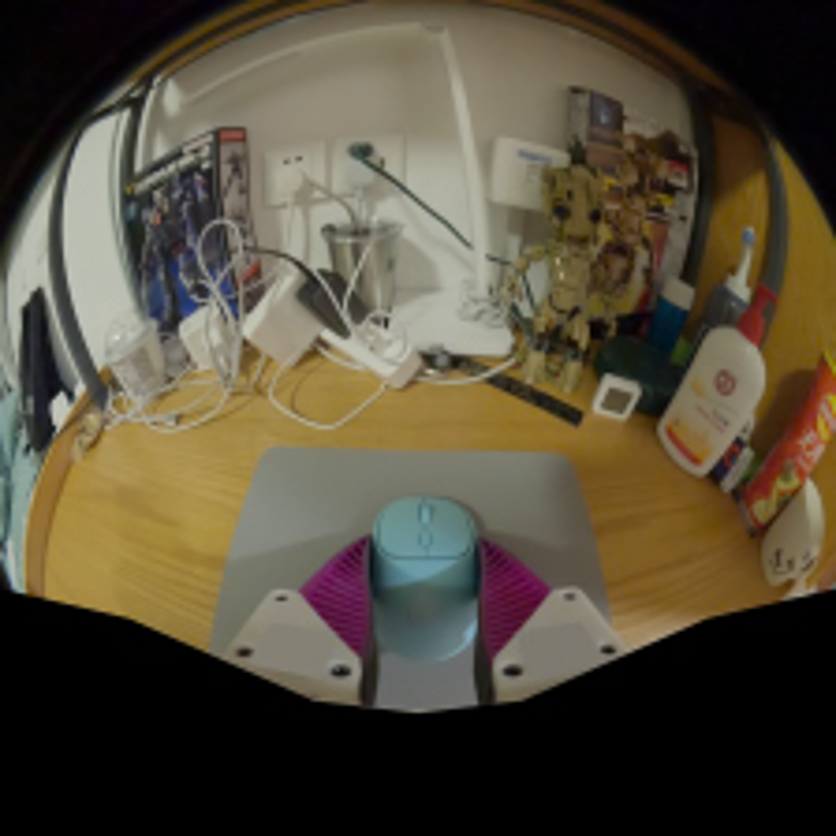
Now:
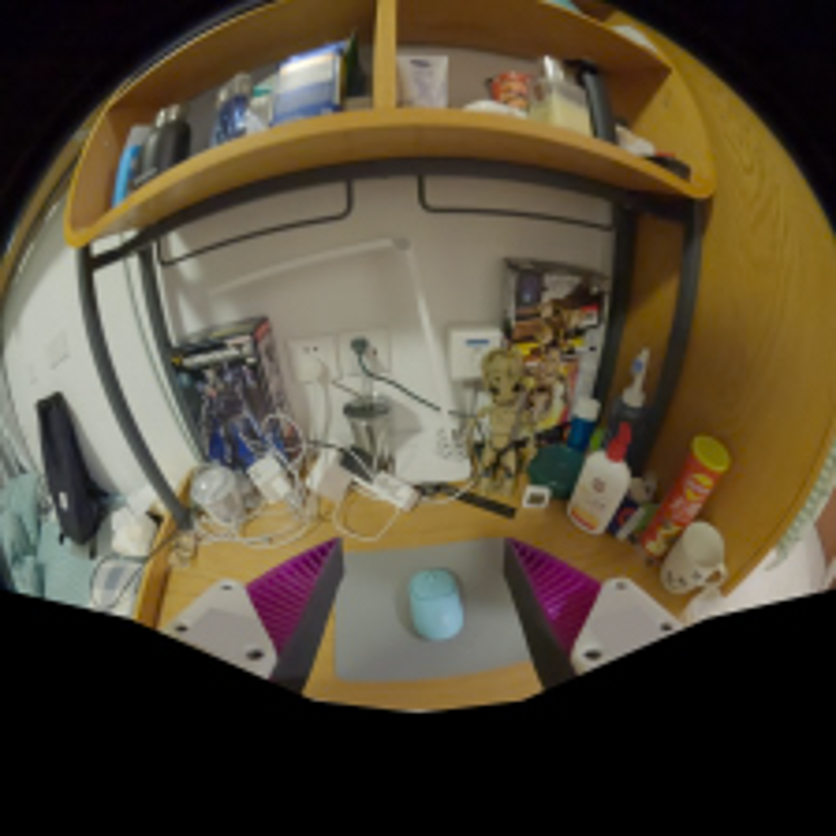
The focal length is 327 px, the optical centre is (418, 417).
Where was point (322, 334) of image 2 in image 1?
[312, 140]
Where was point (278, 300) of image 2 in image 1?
[263, 108]
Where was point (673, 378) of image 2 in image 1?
[779, 278]
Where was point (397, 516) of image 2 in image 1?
[380, 395]
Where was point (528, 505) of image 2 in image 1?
[601, 411]
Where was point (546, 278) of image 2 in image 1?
[626, 109]
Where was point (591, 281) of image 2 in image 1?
[677, 138]
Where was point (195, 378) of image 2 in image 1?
[143, 205]
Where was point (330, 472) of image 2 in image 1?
[279, 308]
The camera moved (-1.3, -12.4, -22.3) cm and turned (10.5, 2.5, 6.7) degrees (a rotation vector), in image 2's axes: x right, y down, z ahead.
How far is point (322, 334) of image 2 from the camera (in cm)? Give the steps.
Same point in image 1: (312, 140)
Lens distortion: too large to triangulate
Depth ≈ 54.8 cm
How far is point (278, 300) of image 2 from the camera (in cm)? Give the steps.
Same point in image 1: (263, 108)
Lens distortion: too large to triangulate
Depth ≈ 50.2 cm
